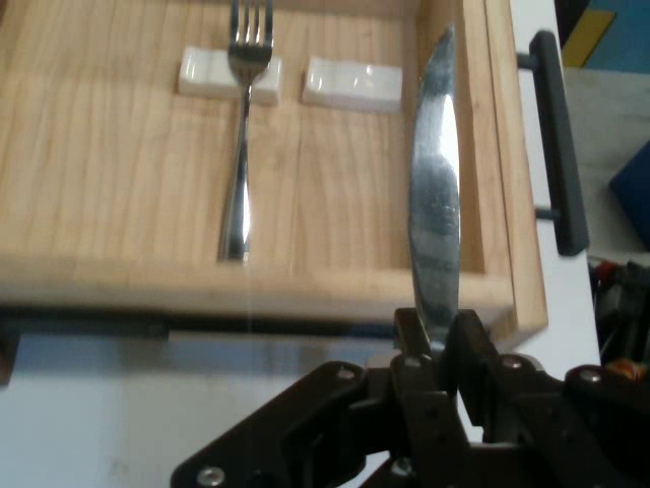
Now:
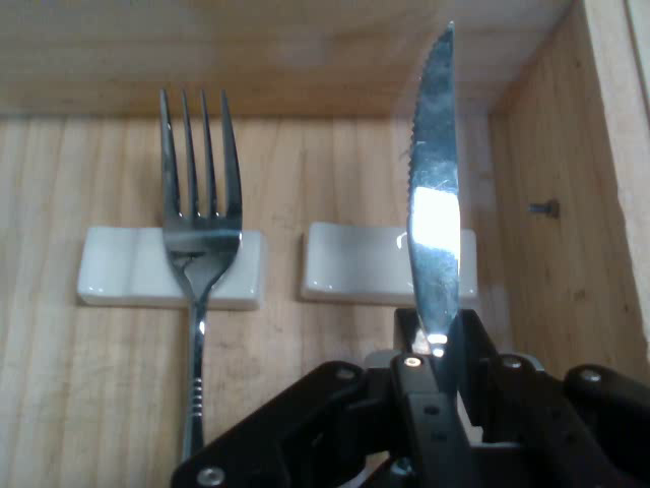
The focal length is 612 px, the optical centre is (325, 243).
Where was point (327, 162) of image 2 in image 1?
[321, 35]
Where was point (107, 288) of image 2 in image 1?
[195, 76]
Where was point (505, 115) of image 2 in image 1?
[426, 17]
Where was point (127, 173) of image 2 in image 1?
[203, 30]
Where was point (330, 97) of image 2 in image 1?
out of view
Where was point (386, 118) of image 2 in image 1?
[356, 15]
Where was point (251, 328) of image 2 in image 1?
[272, 114]
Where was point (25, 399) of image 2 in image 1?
[144, 136]
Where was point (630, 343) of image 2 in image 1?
[463, 84]
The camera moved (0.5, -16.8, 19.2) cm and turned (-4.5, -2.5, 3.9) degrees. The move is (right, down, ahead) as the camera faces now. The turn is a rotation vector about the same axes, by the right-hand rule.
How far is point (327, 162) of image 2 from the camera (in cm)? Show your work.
Same point in image 1: (321, 35)
Lens distortion: small
With the camera's turn undone = (321, 35) rotated by (4.5, 2.5, -3.9) degrees = (332, -20)
Shift in y = -20 - 162 = -182 px
Pixels from centre = -20 - 243 = -263 px
Depth = (focal length * move down - pixels from centre * move ahead) / shift = (612 * (-16.8) - (-263) * 19.2) / (-182) = (-10281.6 - (-5049.6)) / (-182) = -5232 / (-182) = 28.7 cm
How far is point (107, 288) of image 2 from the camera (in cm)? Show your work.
Same point in image 1: (195, 76)
Lens distortion: small
With the camera's turn undone = (195, 76) rotated by (4.5, 2.5, -3.9) degrees = (207, 33)
Shift in y = 33 - 288 = -255 px
Pixels from centre = 33 - 243 = -210 px
Depth = (focal length * move down - pixels from centre * move ahead) / shift = (612 * (-16.8) - (-210) * 19.2) / (-255) = (-10281.6 - (-4032)) / (-255) = -6249.6 / (-255) = 24.5 cm
